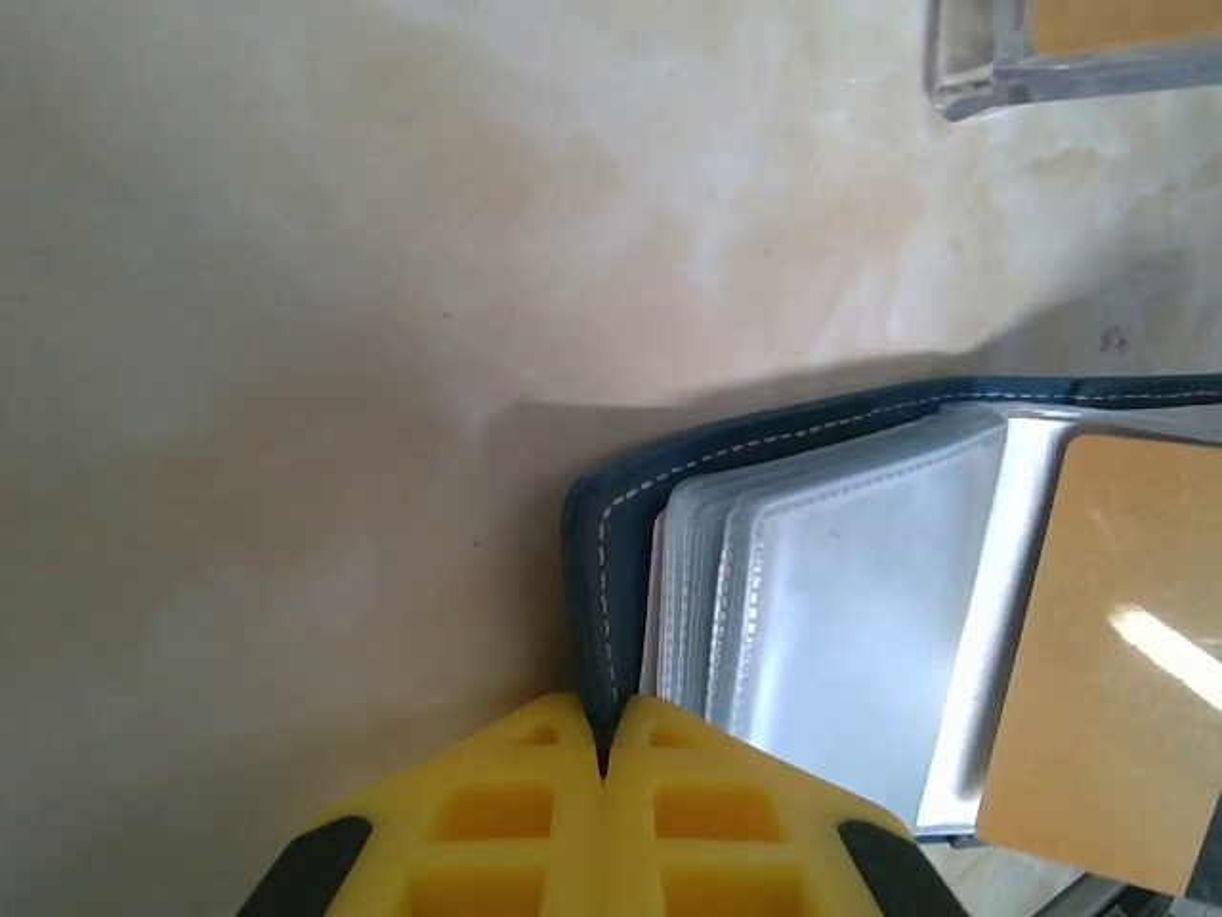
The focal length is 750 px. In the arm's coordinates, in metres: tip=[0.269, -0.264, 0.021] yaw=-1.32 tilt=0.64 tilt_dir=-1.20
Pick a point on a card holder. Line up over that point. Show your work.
Card holder: at (608, 501)
Going straight down, the gripper lands at: (569, 705)
Gap right in the image ≈ 0.000 m
Gap up in the image ≈ 0.032 m
Image right, in the arm's axes = (cos(yaw), sin(yaw)) = (cos(-1.32), sin(-1.32)) = (0.248, -0.969)
Image up, in the arm's axes = (-sin(yaw), cos(yaw)) = (0.969, 0.248)
Move = gap right × image right + gap up × image up = 0.000 × (0.248, -0.969) + 0.032 × (0.969, 0.248) = (0.031, 0.008) m
Goal = tip + move = (0.269, -0.264) + (0.031, 0.008) = (0.300, -0.256) m
Distance to move = √(0.031² + 0.008²) = 0.032 m
Lined up to begin with (within 0.02 m)? 0.032 ≥ 0.02, so no
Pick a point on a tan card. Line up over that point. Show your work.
Tan card: at (1110, 640)
Going straight down, the gripper lands at: (569, 705)
Gap right in the image ≈ 0.085 m
Gap up in the image ≈ -0.006 m (measured in the arm's xy plane; from this camera angle, the point appears above the landing spot)
Image right, in the arm's axes = (cos(yaw), sin(yaw)) = (cos(-1.32), sin(-1.32)) = (0.248, -0.969)
Image up, in the arm's axes = (-sin(yaw), cos(yaw)) = (0.969, 0.248)
Move = gap right × image right + gap up × image up = 0.085 × (0.248, -0.969) + (-0.006) × (0.969, 0.248) = (0.015, -0.084) m
Goal = tip + move = (0.269, -0.264) + (0.015, -0.084) = (0.284, -0.348) m
Distance to move = √(0.015² + (-0.084)²) = 0.085 m
Lined up to begin with (within 0.02 m)? 0.085 ≥ 0.02, so no
